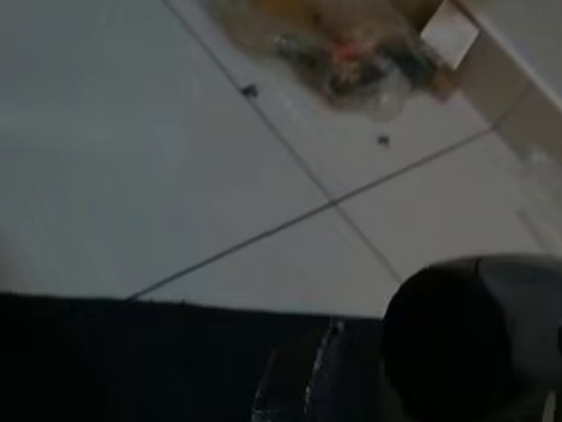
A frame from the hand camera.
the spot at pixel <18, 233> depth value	67.7 cm
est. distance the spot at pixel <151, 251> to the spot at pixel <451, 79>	57.9 cm
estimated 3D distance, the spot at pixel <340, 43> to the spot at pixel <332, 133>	12.0 cm
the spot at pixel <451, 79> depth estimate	112.3 cm
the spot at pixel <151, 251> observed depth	73.5 cm
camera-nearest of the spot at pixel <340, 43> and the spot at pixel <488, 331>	The spot at pixel <488, 331>
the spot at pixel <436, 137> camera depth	104.0 cm
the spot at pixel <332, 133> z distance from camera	94.8 cm
